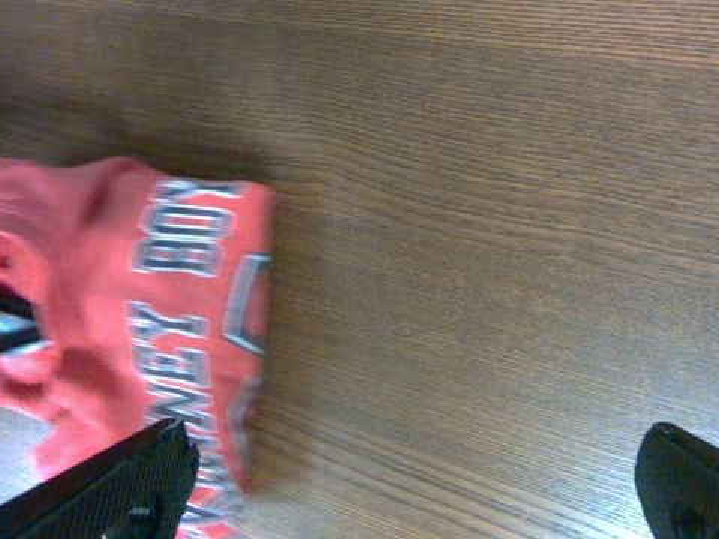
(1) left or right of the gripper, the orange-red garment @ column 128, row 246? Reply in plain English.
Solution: That's left.
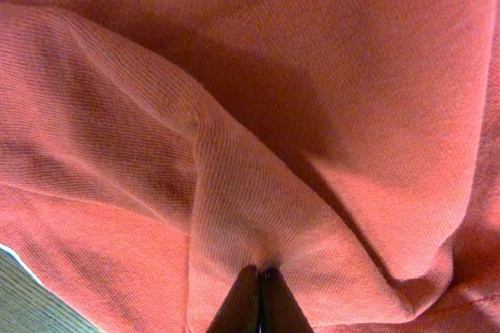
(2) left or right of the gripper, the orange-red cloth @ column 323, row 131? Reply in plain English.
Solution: That's right.
